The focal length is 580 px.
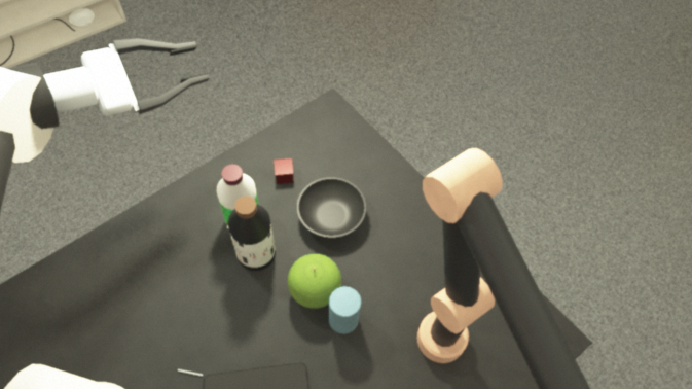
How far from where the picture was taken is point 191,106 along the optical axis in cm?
217.0

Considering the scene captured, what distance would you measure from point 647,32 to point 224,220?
7.231 feet

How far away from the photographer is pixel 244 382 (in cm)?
83.9

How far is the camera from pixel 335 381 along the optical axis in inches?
33.58

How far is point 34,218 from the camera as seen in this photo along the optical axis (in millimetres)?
1903

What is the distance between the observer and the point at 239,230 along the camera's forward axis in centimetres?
84.2

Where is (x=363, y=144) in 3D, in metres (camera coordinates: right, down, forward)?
(0.032, -0.092, 1.081)

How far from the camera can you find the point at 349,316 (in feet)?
2.706

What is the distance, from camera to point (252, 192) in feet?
2.934

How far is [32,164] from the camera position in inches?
79.25

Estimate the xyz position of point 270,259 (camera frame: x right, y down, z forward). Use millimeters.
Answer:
(-122, 106, 937)

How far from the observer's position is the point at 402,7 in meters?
2.487

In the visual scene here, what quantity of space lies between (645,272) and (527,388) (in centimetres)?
123.7

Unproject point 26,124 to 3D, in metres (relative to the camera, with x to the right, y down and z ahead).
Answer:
(-0.378, -0.083, 0.687)
